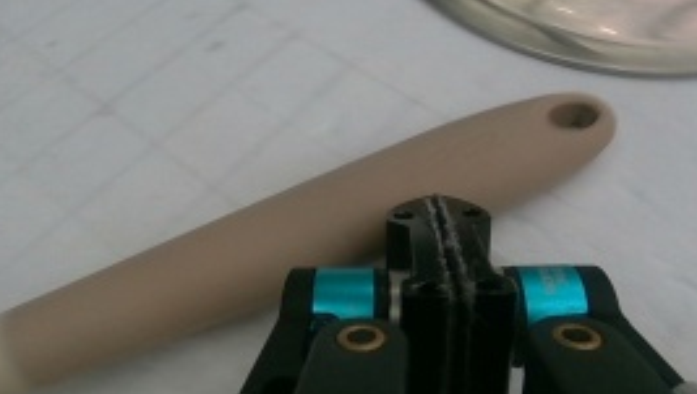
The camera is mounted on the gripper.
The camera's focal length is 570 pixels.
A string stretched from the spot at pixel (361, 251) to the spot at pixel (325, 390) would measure 1.4 inches.
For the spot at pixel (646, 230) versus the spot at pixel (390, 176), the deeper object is the spot at pixel (646, 230).
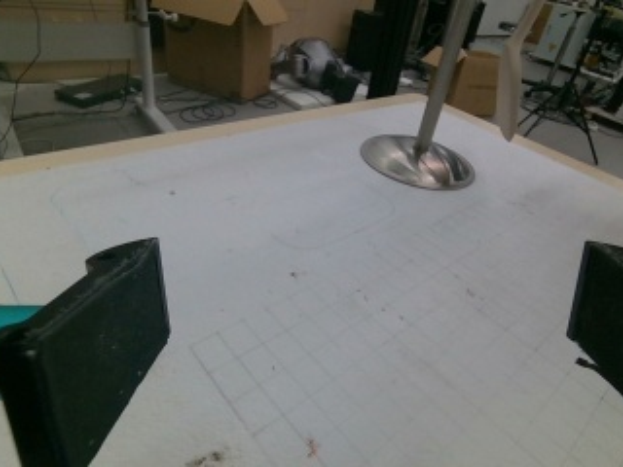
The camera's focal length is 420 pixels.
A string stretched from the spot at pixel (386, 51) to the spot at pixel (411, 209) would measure 58.5 inches.
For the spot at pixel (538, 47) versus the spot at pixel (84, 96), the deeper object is the spot at pixel (538, 47).
